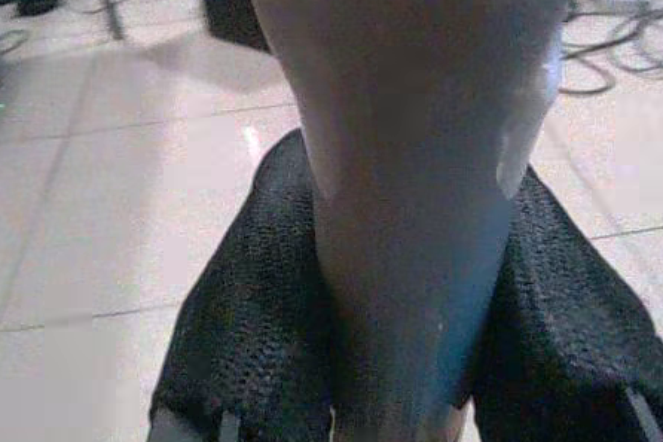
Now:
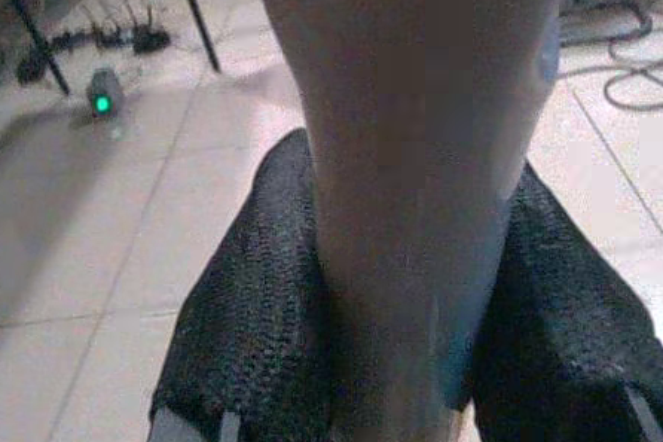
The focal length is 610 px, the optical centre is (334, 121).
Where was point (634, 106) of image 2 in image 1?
[572, 91]
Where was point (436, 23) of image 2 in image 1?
moved
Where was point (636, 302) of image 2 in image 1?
on the gripper
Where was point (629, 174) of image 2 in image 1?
[575, 161]
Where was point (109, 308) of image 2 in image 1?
[1, 321]
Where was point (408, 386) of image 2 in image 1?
on the gripper
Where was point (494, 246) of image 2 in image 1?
on the gripper
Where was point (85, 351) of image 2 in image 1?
out of view
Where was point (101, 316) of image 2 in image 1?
out of view
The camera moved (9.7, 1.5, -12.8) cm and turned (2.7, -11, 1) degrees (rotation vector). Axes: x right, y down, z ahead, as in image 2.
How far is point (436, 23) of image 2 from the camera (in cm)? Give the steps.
Same point in image 1: it moved, so can't triangulate
Depth ~ 5.7 cm
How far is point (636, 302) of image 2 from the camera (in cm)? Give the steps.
Same point in image 1: it moves with the camera, so can't triangulate
Depth ~ 6.5 cm
